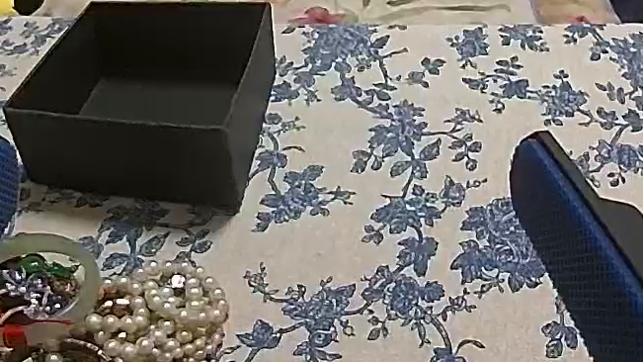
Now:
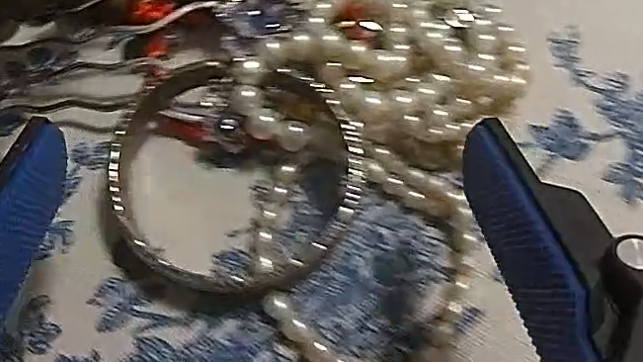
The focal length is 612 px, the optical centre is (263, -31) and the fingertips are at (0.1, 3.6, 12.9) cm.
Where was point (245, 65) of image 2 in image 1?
[47, 342]
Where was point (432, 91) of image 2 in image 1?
[163, 332]
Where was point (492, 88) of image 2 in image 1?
[202, 321]
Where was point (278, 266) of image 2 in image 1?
out of view
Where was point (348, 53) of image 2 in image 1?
[106, 324]
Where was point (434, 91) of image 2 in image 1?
[164, 332]
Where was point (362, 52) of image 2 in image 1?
[115, 321]
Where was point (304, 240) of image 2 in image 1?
out of view
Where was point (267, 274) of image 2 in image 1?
out of view
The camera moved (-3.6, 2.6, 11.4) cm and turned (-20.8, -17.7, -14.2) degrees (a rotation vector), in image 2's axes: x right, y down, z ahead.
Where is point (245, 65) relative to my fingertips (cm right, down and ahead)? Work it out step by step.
Match in image 1: (47, 342)
Lens distortion: too large to triangulate
Depth by eye ≈ 15.5 cm
Right of the camera = (x − centre x) × depth ÷ focal length = (245 − 263) × 15.5 ÷ 612 = -0.5 cm
Down from the camera = (y − centre y) × depth ÷ focal length = (65 − (-31)) × 15.5 ÷ 612 = 2.4 cm
From the fingertips = (right, down, depth) − fingertips = (-0.5, 2.4, 15.5) − (0.1, 3.6, 12.9) = (-0.6, -1.2, 2.6) cm
Between the fingers? no
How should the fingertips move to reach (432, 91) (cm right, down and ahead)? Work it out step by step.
Match in image 1: (163, 332)
Lens distortion: too large to triangulate
Depth by eye ≈ 15.2 cm
Right of the camera ≈ 4.4 cm
Down from the camera ≈ 3.2 cm
From the fingertips = (right, down, depth) − fingertips = (4.4, 3.2, 15.2) − (0.1, 3.6, 12.9) = (4.3, -0.4, 2.3) cm
Between the fingers? no
